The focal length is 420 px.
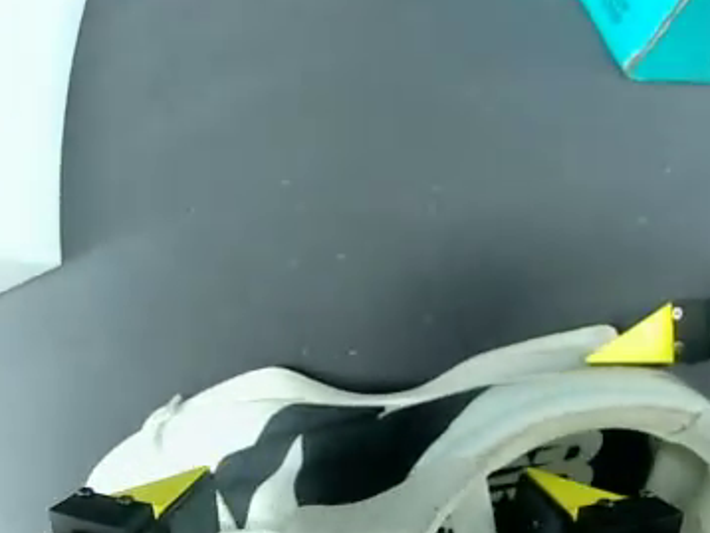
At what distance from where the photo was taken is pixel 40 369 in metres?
0.219

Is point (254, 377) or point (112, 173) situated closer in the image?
point (254, 377)

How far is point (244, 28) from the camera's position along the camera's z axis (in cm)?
21.4

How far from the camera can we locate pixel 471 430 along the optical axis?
102 millimetres

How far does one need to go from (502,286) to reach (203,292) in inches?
5.65

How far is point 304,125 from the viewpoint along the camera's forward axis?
20.0cm

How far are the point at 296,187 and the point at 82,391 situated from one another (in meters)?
0.180

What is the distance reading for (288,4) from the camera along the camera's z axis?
21.1 centimetres

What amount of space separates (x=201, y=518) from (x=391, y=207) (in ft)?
0.483

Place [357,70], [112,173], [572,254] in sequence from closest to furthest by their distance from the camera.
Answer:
1. [572,254]
2. [357,70]
3. [112,173]

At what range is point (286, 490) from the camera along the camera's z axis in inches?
4.44

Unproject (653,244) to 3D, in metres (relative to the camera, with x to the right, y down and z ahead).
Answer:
(0.144, -0.015, 0.167)

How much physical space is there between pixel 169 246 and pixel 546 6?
0.246 meters

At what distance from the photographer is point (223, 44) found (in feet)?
0.706

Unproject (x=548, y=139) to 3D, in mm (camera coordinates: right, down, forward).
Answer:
(91, -63, 180)

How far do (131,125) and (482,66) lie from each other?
0.660 ft

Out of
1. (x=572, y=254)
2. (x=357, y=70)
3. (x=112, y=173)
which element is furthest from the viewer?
(x=112, y=173)

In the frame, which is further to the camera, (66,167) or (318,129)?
(66,167)

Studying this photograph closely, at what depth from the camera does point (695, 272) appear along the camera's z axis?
6.34 inches

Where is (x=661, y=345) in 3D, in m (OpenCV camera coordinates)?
(0.102, 0.023, 0.111)

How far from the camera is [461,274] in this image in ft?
0.595

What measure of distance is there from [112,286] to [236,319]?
85mm

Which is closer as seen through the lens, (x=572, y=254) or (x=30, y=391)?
(x=572, y=254)
